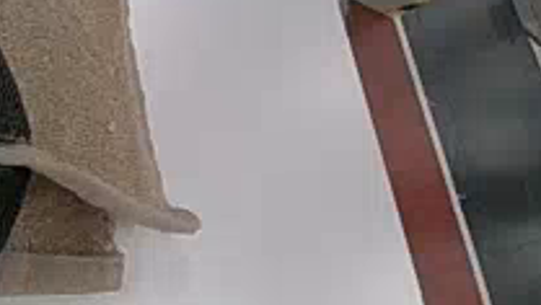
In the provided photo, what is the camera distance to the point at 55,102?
25.5cm

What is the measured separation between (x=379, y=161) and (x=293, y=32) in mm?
130

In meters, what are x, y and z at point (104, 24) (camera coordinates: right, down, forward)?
(-0.087, -0.067, 0.288)

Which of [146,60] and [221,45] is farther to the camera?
[221,45]

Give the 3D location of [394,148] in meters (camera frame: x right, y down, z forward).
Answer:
(0.553, -0.018, 2.598)

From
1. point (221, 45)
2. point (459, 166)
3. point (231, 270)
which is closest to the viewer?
point (231, 270)

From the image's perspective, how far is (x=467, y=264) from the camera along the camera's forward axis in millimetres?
2802

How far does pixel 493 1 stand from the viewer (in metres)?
5.58

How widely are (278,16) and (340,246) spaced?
0.591 ft

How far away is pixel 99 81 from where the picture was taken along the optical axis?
275 millimetres

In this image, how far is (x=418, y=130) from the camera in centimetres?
287.9

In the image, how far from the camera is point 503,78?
4.79 metres

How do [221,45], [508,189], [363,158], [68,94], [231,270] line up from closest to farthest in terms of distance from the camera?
1. [68,94]
2. [231,270]
3. [221,45]
4. [363,158]
5. [508,189]

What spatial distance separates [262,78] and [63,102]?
16.5 centimetres

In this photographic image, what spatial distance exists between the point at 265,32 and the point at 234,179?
0.438 ft

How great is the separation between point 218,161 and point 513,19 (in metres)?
6.43

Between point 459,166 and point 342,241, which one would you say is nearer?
point 342,241

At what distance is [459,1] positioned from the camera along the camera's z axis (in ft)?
14.69

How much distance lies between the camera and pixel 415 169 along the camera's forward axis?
270.2 cm

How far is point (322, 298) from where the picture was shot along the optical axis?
1.181 ft

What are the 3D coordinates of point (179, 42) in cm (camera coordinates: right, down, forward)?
(-5.6, -6.7, 33.9)

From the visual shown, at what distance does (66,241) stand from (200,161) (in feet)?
0.33
